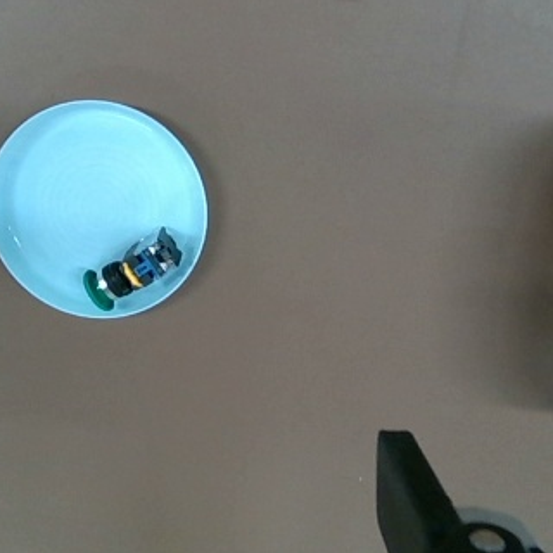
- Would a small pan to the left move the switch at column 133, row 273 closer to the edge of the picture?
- No
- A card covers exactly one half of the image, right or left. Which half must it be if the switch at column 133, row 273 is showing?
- Right
